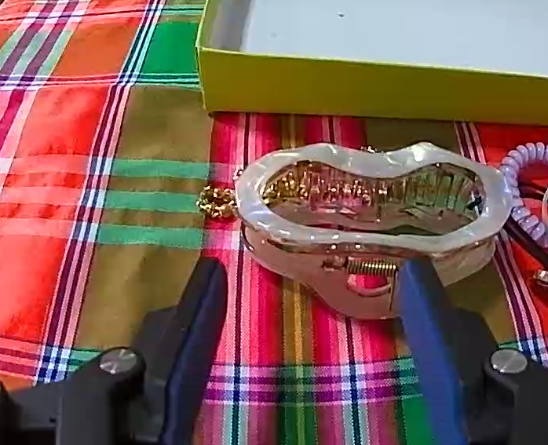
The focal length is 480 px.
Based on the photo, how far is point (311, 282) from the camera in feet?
0.512

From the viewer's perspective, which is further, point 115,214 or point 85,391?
point 115,214

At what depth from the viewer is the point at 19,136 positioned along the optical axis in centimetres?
20.5

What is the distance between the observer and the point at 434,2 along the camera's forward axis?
25.8 cm

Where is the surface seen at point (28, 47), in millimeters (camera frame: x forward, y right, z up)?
(242, -145, 95)

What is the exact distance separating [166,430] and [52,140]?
169 mm

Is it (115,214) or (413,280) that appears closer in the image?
(413,280)

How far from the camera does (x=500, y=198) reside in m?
0.146

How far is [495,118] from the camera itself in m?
0.204

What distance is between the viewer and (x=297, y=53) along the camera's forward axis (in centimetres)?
23.1

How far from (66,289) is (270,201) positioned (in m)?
0.082

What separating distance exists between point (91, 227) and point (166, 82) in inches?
3.29

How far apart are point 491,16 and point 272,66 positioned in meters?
0.157

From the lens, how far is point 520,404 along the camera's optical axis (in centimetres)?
6.7

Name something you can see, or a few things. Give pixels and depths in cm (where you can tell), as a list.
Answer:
- small gold chain (218, 205)
- bright plaid cloth (20, 154): 19.9 cm

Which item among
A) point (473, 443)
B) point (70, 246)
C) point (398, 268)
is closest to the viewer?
point (473, 443)

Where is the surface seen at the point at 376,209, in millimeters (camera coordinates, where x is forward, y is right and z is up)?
(162, 35, 4)

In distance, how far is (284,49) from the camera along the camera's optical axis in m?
0.233
